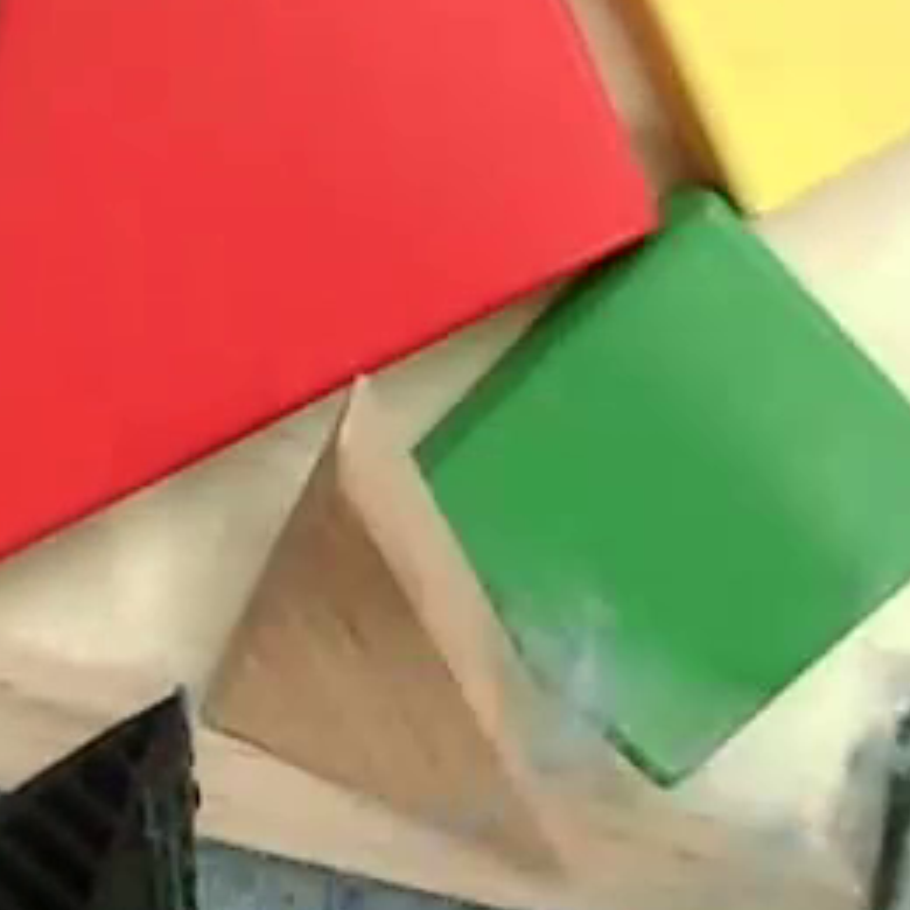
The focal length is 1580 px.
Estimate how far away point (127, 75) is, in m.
0.109
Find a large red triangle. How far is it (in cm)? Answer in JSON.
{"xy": [292, 120], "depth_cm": 11.1}
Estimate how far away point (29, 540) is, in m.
0.120
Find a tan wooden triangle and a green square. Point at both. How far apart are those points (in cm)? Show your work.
Tan wooden triangle: pixel (369, 670), depth ≈ 12.2 cm
Green square: pixel (687, 481), depth ≈ 12.1 cm
Offset across the image ≈ 2.8 cm
Depth offset = 12.2 - 12.1 = 0.1 cm
Total distance = √(offset across the image² + depth offset²) = √(2.8² + 0.1²) = 2.8 cm
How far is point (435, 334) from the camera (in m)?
0.117
